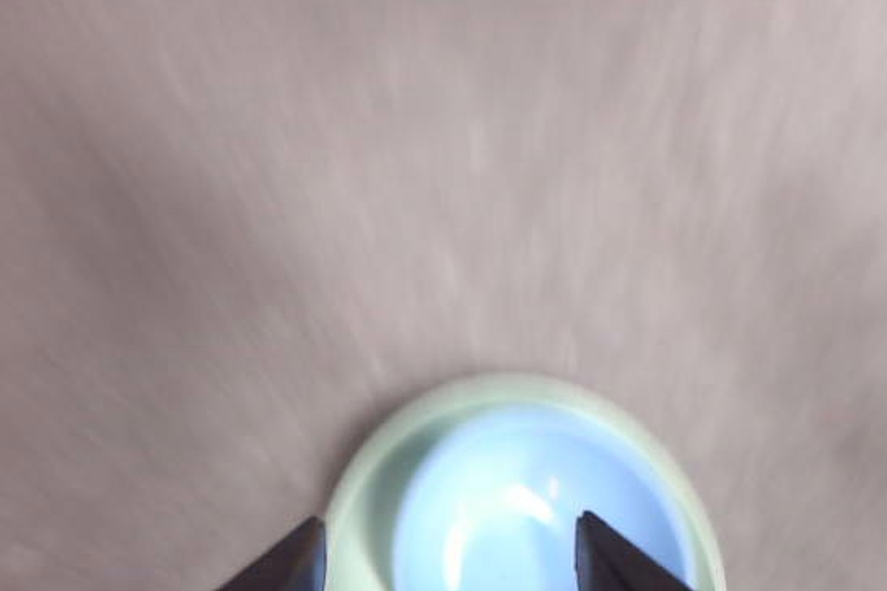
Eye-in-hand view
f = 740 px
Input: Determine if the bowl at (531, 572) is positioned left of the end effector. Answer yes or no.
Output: no
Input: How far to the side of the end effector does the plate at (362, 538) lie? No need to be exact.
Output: 4 cm left
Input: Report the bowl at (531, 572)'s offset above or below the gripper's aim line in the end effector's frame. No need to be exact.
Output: 16 cm down
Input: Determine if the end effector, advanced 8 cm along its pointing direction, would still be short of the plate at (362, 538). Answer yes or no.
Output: yes
